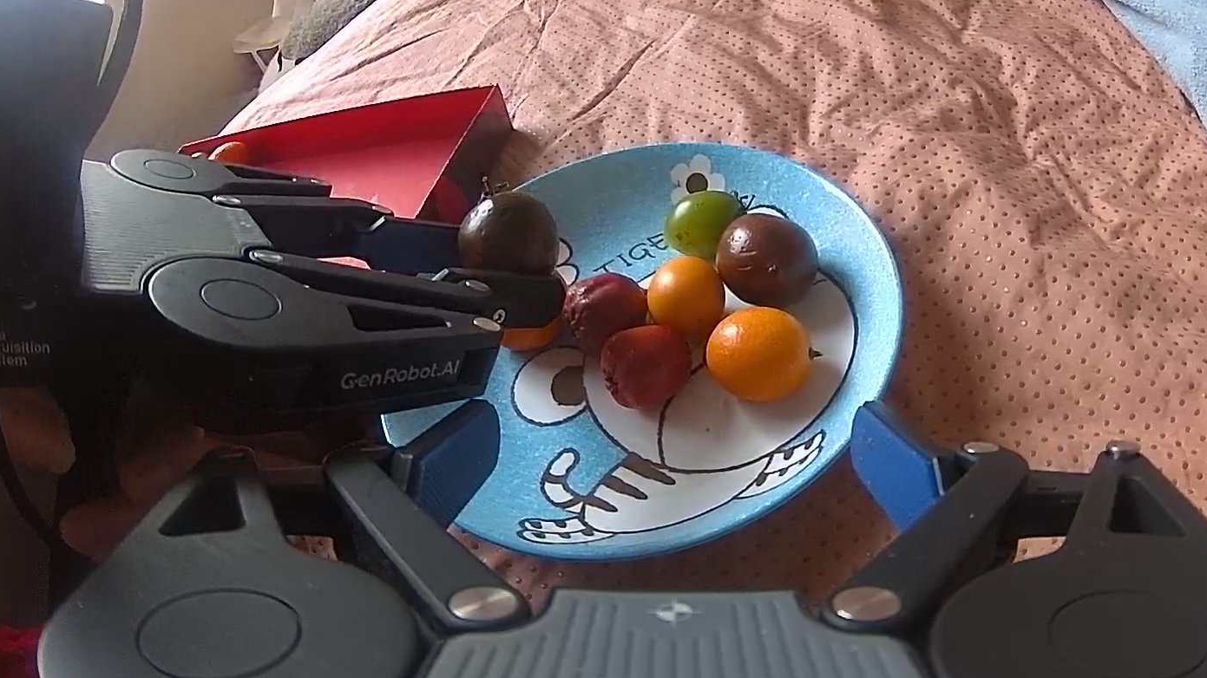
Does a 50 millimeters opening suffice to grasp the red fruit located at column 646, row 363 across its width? yes
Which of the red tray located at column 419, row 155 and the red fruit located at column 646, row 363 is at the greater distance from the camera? the red tray
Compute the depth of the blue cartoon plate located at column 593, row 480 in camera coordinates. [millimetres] 215 millimeters
